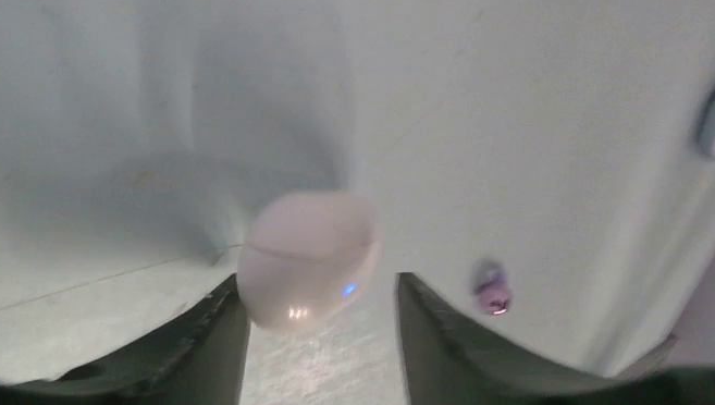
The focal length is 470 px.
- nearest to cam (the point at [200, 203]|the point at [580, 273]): the point at [200, 203]
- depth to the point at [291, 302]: 11.1 centimeters
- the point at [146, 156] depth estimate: 12.1 centimeters
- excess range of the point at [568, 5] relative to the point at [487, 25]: 3.1 centimeters
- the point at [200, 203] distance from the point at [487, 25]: 12.9 centimeters
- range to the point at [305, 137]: 15.3 centimeters
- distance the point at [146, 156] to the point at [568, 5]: 19.4 centimeters
